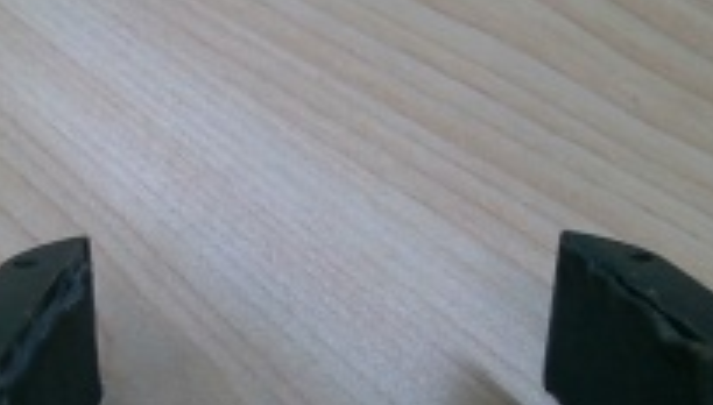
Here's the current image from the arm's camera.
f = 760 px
Q1. For this photo, is the spot at (697, 371) or the spot at (337, 235) closer to the camera?
A) the spot at (697, 371)
B) the spot at (337, 235)
A1. A

Q2. Is the spot at (515, 399) nearer to the point the photo was taken from than the spot at (700, 235)?
A) No
B) Yes
A2. B

Q3. Work out how far the spot at (382, 232) is from the camera's viewpoint.
A) 113.9 centimetres
B) 12.6 centimetres
C) 26.3 centimetres
D) 54.7 centimetres
A3. B

Q4. Could you check if the spot at (623, 116) is closer to the camera than 36 centimetres?
A) No
B) Yes
A4. B

Q5. what depth is the spot at (539, 249) at
A) 13.0 centimetres
B) 7.4 centimetres
A5. A

